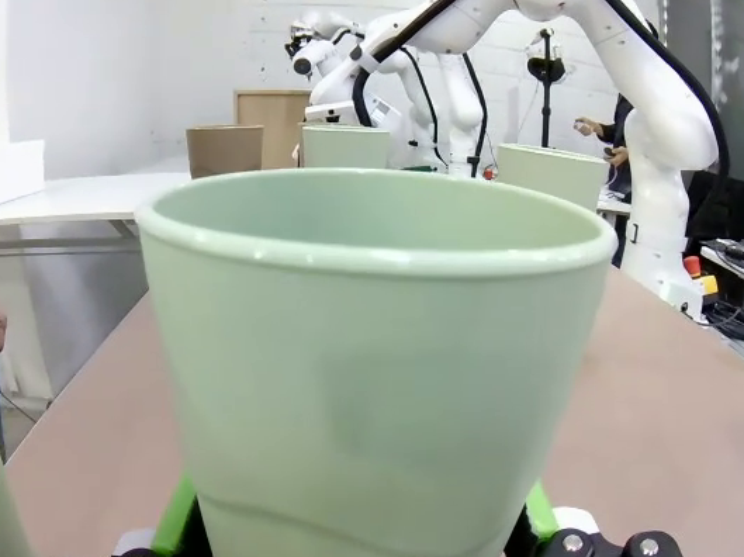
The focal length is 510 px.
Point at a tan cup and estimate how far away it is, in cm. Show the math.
Location: (220, 151)
Opposite edges: (189, 153), (262, 145)
Apparent size = √((262 - 189)² + (153 - 145)²) = 73 px
Real size ≈ 8.0 cm
Distance from the camera = focal length · real size / apparent size = 510 · 8.0 / 73 = 55.9 cm
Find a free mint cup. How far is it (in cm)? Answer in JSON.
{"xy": [376, 331], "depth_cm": 5.7}
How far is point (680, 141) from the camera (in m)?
0.598
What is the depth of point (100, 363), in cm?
36.2
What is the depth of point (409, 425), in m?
0.064
